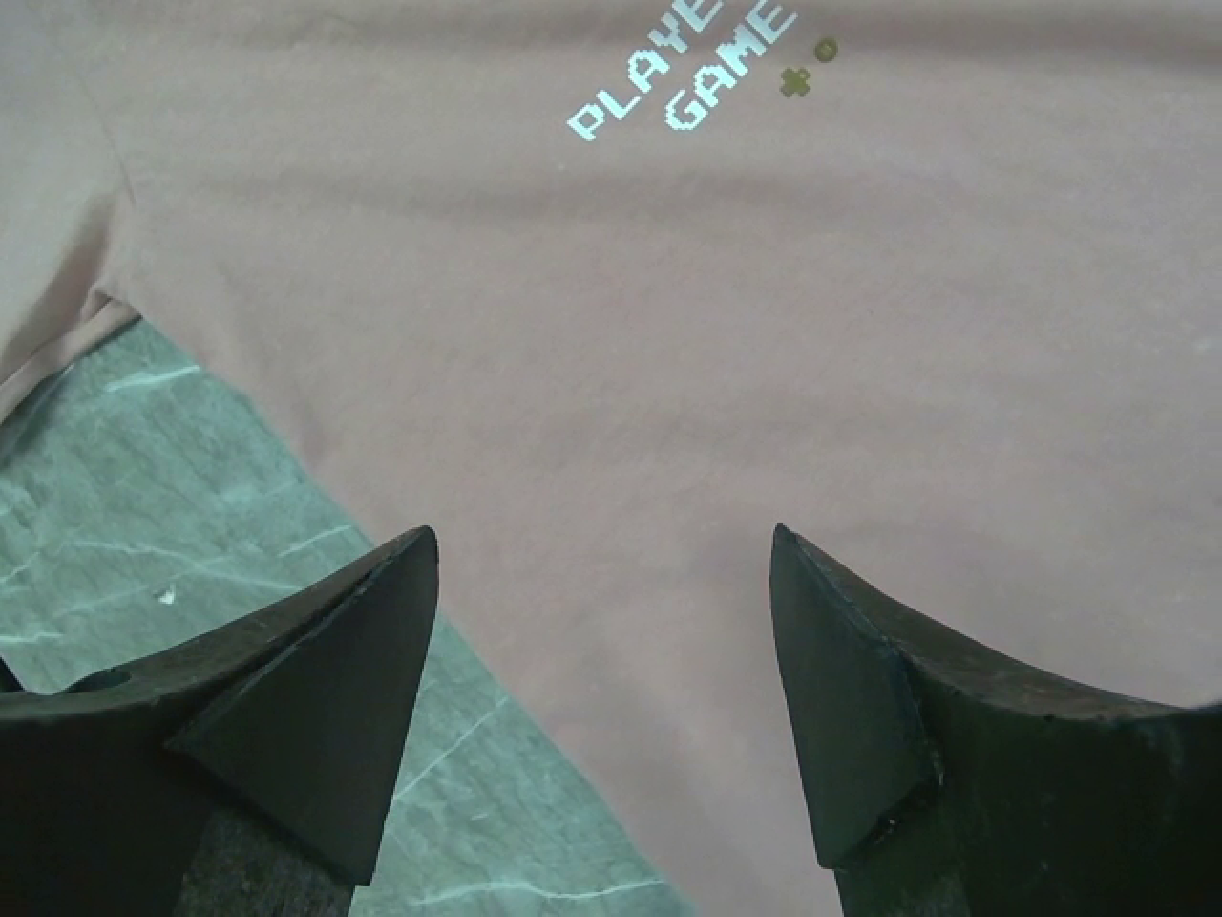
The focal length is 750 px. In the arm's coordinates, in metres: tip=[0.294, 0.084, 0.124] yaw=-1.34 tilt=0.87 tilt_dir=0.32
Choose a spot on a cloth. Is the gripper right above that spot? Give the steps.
Cloth: pixel (888, 310)
Where the gripper would land: (648, 504)
Gap right in the picture ~ 0.080 m
Gap up in the picture ~ 0.065 m
Picture right, in the arm's axes = (cos(yaw), sin(yaw)) = (cos(-1.34), sin(-1.34)) = (0.229, -0.973)
Picture up, in the arm's axes = (-sin(yaw), cos(yaw)) = (0.973, 0.229)
Move = gap right * picture right + gap up * picture up = 0.080 * (0.229, -0.973) + 0.065 * (0.973, 0.229) = (0.082, -0.063) m
New position = tip + move = (0.294, 0.084) + (0.082, -0.063) = (0.376, 0.021) m
Distance to move = sqrt(0.082**2 + (-0.063)**2) = 0.103 m
Lined up (within 0.02 m)? 0.103 >= 0.02, so no
